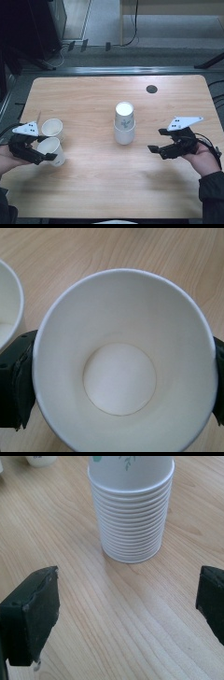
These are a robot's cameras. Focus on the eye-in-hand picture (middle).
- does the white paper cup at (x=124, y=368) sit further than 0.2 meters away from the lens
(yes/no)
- no
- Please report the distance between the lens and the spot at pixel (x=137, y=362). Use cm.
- That's 13.8 centimeters.
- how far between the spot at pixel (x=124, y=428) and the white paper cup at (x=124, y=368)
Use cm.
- About 4.6 centimeters, straight-line.
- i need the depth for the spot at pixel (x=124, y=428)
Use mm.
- 97 millimeters from the camera.
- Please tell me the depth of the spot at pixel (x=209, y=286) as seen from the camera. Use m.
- Roughly 0.245 meters from the viewpoint.
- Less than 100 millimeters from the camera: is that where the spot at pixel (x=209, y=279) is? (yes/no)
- no
